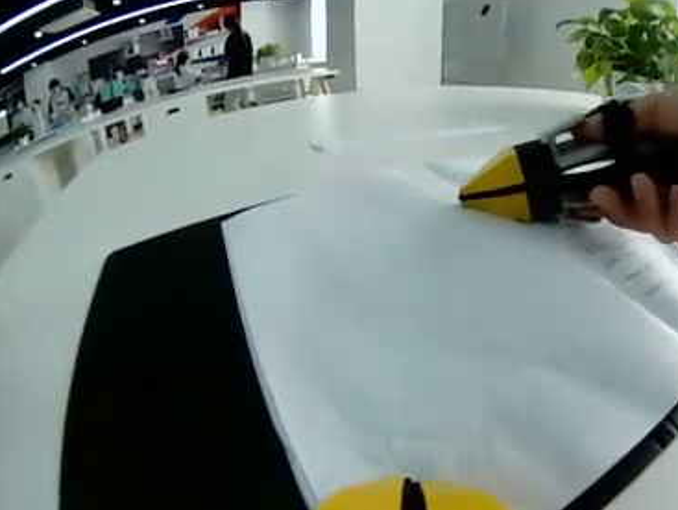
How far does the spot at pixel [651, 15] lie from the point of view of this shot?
about 52.6 centimetres

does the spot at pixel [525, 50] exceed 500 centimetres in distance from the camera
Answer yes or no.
no

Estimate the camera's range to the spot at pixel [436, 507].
about 8.1 centimetres

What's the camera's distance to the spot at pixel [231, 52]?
about 389.9 centimetres

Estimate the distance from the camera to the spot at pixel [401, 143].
about 48.0 centimetres

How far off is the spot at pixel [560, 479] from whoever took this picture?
about 9.8 centimetres

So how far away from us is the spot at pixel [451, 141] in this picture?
about 48.0 centimetres

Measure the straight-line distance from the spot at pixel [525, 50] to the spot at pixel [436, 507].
about 335.1 centimetres

